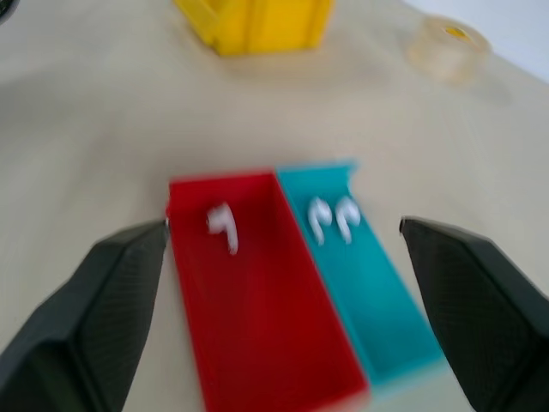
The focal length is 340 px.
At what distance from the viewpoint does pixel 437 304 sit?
8.2 centimetres

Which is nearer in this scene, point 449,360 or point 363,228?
point 449,360

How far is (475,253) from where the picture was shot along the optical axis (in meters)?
0.070

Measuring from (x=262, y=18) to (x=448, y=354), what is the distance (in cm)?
37.2

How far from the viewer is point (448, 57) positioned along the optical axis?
46.8cm

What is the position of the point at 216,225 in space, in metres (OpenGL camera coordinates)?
(-0.035, -0.013, -0.228)

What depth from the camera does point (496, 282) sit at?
63 millimetres

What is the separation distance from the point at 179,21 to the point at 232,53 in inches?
4.14

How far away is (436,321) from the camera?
8.3 cm

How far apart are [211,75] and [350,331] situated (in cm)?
30.9

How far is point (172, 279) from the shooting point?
0.212 metres

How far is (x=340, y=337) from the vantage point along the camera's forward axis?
0.162 m

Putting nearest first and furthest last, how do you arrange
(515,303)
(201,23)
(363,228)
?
(515,303) → (363,228) → (201,23)

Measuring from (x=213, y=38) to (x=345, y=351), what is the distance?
1.107 ft

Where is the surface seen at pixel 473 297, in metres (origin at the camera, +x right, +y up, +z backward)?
(0.041, -0.019, -0.068)

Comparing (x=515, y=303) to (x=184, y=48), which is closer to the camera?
(x=515, y=303)

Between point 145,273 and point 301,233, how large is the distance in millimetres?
133

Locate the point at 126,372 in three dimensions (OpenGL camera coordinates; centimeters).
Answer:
(-3.0, -3.5, -7.1)

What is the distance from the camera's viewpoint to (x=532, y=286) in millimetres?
62

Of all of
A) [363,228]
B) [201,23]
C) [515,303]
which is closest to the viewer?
[515,303]

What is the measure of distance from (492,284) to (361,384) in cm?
10.8

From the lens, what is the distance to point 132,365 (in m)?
0.073

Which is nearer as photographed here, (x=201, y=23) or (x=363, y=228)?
(x=363, y=228)
